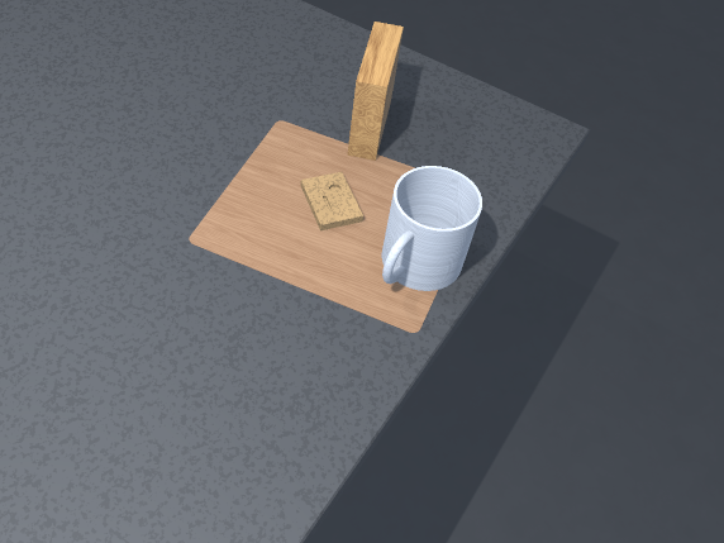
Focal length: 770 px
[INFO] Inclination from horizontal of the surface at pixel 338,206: 0 deg
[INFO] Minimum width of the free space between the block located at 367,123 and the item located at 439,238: 112 mm
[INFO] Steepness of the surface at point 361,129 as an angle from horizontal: 90 deg
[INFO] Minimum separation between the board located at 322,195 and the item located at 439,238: 37 mm
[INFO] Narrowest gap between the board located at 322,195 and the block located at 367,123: 39 mm
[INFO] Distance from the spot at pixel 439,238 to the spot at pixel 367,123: 209 mm
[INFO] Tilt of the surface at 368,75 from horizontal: 0 deg
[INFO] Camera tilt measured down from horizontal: 52 deg
